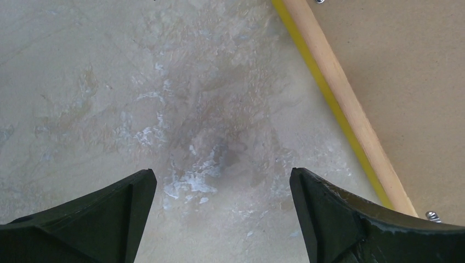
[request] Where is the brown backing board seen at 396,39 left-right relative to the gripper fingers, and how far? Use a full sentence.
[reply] The left-right offset of the brown backing board seen at 396,39 with respect to the end effector is 0.14 metres to the right.
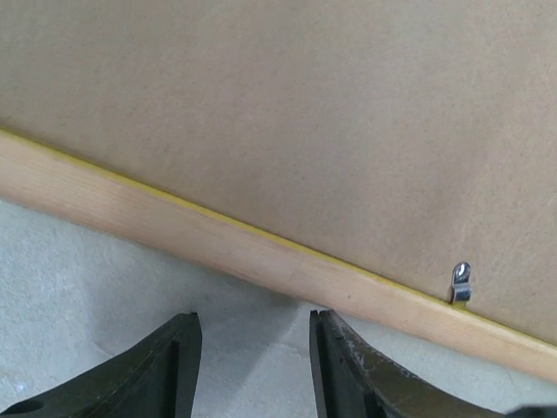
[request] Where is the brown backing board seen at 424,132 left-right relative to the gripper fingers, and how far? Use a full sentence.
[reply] The left-right offset of the brown backing board seen at 424,132 with respect to the end effector is 0.06 metres to the right.
